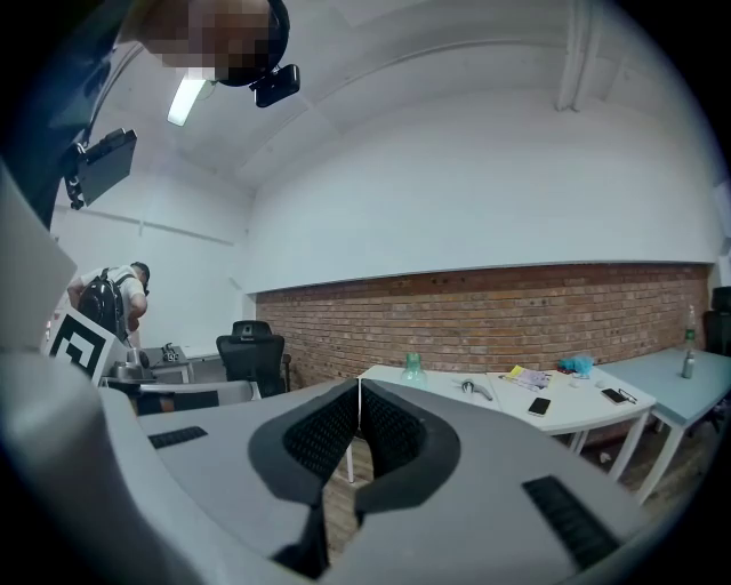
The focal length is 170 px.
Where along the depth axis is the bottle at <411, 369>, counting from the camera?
Depth: 28.4 inches.
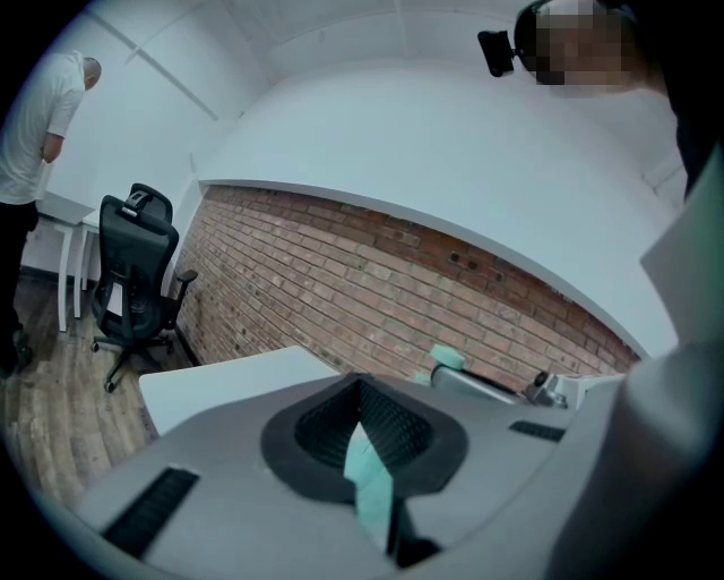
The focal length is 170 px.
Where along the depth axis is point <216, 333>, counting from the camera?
Depth: 36.6 inches.
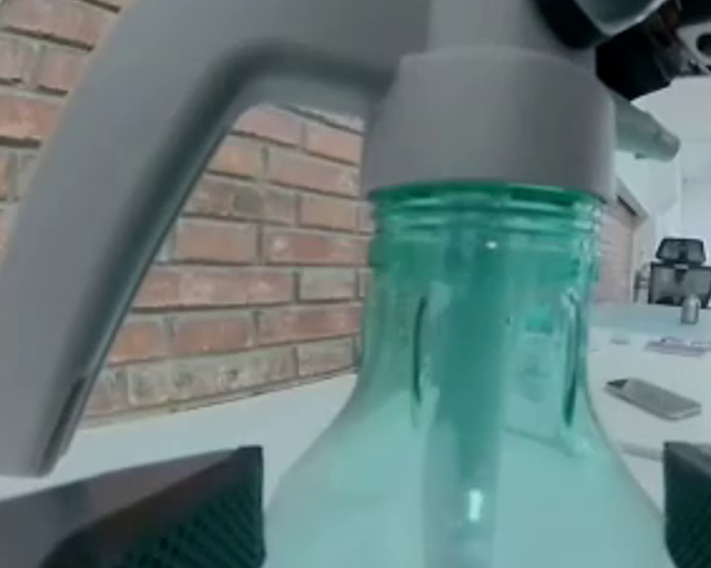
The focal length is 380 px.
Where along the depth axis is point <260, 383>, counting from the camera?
Depth: 22.6 inches.
